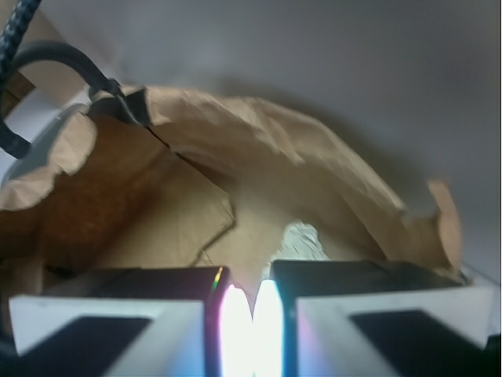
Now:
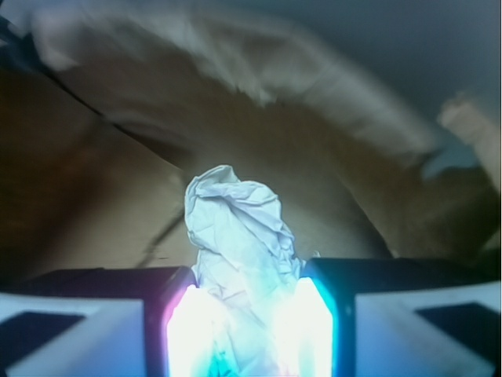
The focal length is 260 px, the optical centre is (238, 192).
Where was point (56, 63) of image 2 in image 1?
[156, 120]
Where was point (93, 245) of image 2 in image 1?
[154, 246]
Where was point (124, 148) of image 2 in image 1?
[182, 171]
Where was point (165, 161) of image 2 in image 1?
[215, 185]
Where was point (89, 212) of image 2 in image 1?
[151, 220]
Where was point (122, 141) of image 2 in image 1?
[181, 166]
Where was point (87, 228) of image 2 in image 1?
[150, 232]
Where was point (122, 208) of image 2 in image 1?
[179, 219]
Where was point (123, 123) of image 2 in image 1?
[183, 153]
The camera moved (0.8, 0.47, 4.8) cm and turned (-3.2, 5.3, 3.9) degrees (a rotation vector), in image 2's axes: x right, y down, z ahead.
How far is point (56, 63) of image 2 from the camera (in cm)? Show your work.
Match in image 1: (156, 120)
Lens distortion: too large to triangulate
Depth ~ 9.8 cm
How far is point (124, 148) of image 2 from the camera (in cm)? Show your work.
Match in image 1: (182, 171)
Lens distortion: small
Corrected for the turn = (182, 171) rotated by (3.2, -5.3, -3.9) degrees = (154, 160)
Shift in x = 154 - 124 = 30 px
Pixels from centre = 154 - 238 = -84 px
Depth = (focal length * move right - pixels from centre * move ahead) / shift = (260 * 0.8 - (-84) * 4.8) / 30 = (208 - (-403.2)) / 30 = 611.2 / 30 = 20.4 cm
